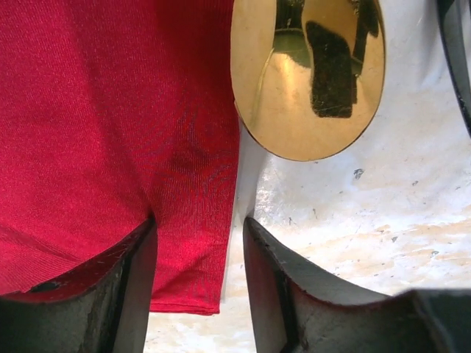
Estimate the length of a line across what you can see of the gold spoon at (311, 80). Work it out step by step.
Real size ≈ 3.8 cm
Edge pixels: (232, 80), (383, 80)
Size in pixels = 383 − 232 = 151 px
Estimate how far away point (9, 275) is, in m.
0.18
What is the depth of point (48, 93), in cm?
10.0
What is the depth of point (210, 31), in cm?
8.6
